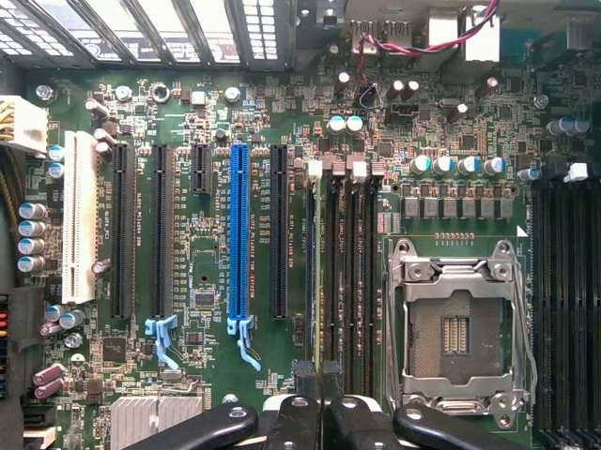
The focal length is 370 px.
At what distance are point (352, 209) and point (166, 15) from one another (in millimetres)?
125

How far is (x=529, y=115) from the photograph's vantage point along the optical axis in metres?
0.207

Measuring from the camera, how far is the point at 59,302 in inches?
7.61

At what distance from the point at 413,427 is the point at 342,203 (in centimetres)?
13.0

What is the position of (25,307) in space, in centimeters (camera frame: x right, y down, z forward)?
(-13.5, 3.9, 18.1)

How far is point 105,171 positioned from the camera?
0.198m

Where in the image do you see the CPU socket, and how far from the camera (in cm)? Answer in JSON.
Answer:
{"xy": [455, 327], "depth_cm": 20.0}

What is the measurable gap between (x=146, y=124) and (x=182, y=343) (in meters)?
0.121

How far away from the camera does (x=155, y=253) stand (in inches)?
7.61

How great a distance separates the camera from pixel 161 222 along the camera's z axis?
0.193 meters

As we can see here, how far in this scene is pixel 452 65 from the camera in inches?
7.43

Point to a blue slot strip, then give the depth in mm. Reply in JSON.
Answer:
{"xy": [239, 234], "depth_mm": 193}

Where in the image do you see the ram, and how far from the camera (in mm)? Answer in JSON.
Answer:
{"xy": [317, 282], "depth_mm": 195}

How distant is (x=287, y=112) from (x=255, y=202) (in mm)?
52

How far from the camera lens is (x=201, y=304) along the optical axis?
0.199m

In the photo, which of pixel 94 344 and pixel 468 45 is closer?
pixel 468 45

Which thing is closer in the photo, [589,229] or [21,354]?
[21,354]

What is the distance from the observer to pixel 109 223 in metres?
0.198

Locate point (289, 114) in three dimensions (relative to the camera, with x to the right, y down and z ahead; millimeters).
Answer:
(-6, -63, 203)
